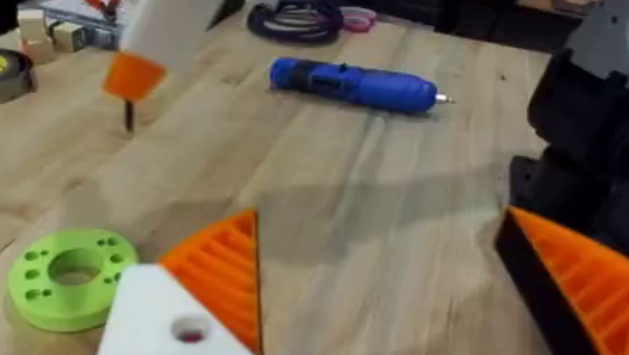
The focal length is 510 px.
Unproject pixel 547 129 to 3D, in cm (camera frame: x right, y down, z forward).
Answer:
(18.2, -3.7, 42.8)

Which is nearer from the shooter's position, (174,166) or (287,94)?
(174,166)

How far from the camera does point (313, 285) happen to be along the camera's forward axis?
38.8 centimetres

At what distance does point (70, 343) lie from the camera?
1.026 ft

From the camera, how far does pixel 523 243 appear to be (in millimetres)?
177

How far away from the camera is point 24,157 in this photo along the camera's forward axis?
469 millimetres

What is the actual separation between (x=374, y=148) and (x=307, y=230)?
0.17 m

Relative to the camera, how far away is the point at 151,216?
0.43 meters

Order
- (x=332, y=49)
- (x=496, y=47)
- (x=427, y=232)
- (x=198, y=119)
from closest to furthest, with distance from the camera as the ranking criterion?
1. (x=427, y=232)
2. (x=198, y=119)
3. (x=332, y=49)
4. (x=496, y=47)

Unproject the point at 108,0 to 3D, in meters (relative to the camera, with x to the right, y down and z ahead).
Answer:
(-0.305, -0.262, 0.742)

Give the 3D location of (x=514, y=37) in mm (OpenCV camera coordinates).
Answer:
(558, -392, 1530)

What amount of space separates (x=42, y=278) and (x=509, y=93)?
641 millimetres

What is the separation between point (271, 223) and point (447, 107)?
1.124ft

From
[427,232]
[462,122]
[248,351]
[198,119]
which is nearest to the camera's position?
[248,351]

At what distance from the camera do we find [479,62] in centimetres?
83.1

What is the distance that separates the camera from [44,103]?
1.835 ft

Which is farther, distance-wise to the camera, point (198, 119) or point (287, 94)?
point (287, 94)

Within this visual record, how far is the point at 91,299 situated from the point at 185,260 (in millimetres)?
205

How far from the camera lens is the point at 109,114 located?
55.8cm

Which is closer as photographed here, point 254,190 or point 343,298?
point 343,298

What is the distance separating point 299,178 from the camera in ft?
1.65

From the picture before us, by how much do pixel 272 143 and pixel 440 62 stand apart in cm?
37.6

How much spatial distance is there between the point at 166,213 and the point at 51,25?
0.41 metres
